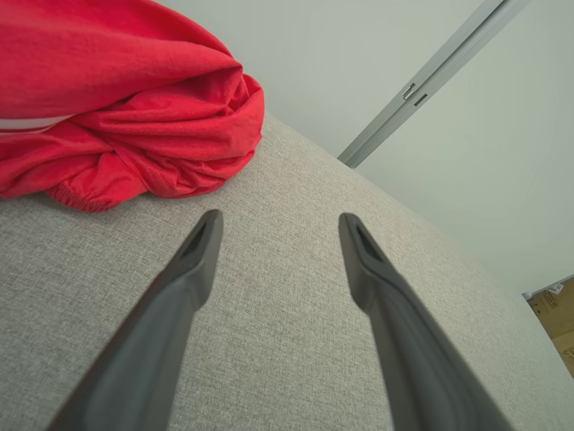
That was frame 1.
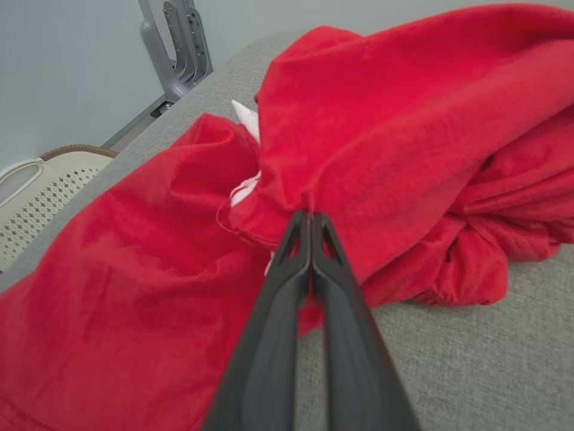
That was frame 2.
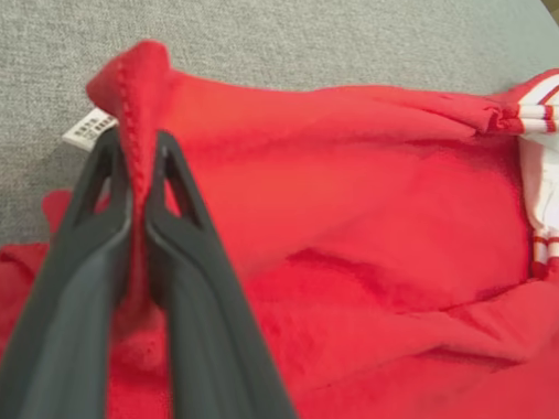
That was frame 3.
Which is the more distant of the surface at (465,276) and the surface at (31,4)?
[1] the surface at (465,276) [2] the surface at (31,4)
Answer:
1
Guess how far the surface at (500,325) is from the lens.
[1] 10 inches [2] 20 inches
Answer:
1
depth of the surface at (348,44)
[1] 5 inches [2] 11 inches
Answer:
2
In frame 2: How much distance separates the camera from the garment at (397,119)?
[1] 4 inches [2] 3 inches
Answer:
1
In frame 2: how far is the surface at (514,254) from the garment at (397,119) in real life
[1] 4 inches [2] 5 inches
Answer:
1
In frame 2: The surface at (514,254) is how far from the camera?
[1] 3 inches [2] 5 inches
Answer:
2
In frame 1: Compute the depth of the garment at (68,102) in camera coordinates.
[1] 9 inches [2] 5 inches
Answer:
2
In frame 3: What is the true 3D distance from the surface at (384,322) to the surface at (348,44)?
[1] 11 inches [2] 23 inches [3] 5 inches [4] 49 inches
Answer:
3
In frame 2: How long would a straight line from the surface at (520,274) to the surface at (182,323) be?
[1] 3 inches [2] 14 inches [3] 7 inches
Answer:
3
